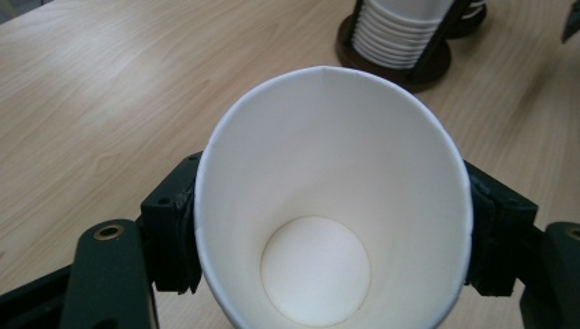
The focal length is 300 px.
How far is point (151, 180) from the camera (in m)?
0.201
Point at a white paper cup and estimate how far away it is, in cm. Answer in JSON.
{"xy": [331, 154], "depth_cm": 10.1}
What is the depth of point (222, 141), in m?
0.076
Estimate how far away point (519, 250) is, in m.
0.069
